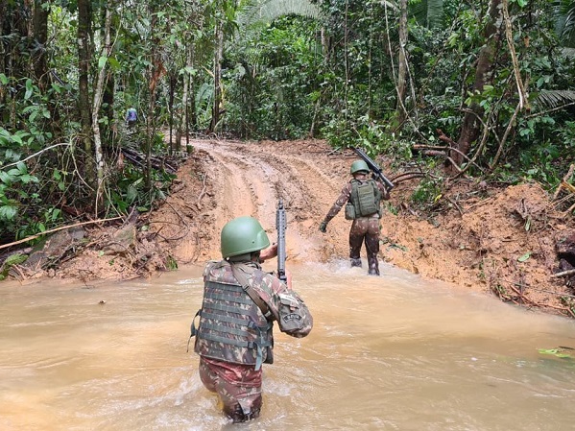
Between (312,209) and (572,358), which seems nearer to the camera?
(572,358)

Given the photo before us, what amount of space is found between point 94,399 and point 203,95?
17.1 metres

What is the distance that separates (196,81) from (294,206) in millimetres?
8971

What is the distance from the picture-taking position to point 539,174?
826cm

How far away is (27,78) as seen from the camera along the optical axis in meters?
7.59

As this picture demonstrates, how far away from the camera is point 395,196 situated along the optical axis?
9.62 m

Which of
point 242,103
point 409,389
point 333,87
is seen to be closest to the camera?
point 409,389

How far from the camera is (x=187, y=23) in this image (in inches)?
324

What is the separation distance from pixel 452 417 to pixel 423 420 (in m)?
0.21

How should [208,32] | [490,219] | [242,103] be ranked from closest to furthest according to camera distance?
[490,219], [208,32], [242,103]

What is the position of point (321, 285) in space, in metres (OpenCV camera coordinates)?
(0.48, 0.99, 6.84)

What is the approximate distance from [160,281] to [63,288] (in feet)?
4.08

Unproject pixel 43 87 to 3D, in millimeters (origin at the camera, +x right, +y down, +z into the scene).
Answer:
(-3960, -2077, 8049)

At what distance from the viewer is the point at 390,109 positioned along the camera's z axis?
13610 mm

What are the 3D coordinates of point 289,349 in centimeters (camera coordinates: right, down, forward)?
(2, 123, 444)

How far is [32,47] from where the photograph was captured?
7.87 metres

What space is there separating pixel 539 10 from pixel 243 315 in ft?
26.3

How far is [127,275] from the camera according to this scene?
23.4ft

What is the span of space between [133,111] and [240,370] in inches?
328

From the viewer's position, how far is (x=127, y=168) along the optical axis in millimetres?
9304

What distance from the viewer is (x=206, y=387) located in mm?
3279

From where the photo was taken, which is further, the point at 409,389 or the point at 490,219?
the point at 490,219

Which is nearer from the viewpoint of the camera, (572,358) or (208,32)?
(572,358)
